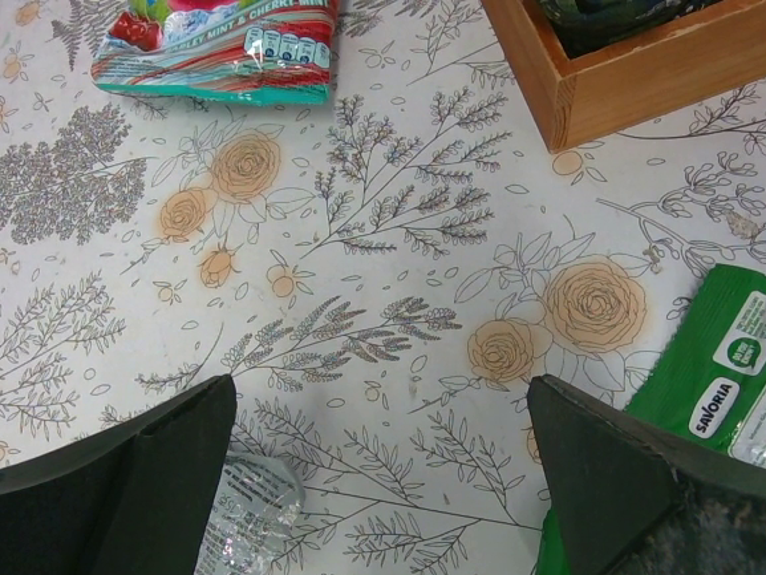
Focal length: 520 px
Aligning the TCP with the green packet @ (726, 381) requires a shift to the right.
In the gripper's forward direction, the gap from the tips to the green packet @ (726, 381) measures 1.7 cm.
